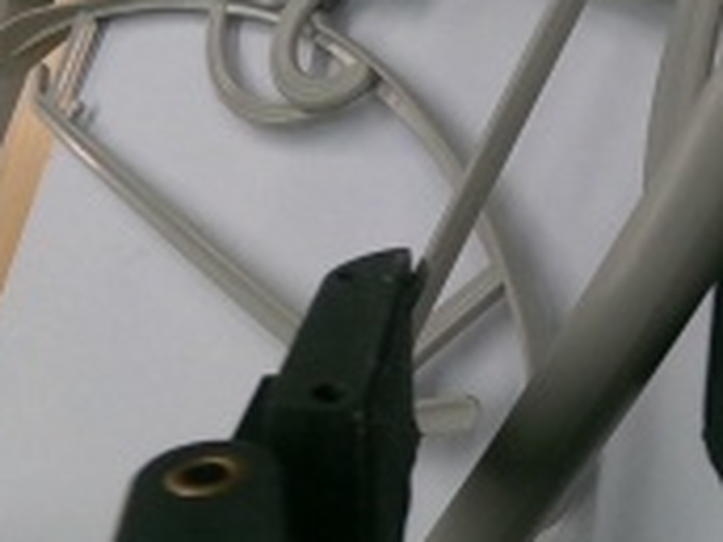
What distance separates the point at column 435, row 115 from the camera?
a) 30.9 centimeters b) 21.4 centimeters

a) 30.9 centimeters

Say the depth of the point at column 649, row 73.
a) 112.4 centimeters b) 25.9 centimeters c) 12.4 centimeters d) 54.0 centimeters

b) 25.9 centimeters

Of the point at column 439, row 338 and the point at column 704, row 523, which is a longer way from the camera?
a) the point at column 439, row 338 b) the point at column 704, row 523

a) the point at column 439, row 338

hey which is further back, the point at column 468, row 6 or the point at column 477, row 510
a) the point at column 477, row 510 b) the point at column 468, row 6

b) the point at column 468, row 6

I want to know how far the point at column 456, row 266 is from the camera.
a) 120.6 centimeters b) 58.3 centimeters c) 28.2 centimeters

c) 28.2 centimeters

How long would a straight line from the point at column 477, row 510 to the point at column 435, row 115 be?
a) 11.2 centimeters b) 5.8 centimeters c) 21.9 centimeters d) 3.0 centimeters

c) 21.9 centimeters

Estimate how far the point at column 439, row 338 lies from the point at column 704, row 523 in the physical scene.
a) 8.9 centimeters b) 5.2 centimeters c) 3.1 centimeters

a) 8.9 centimeters

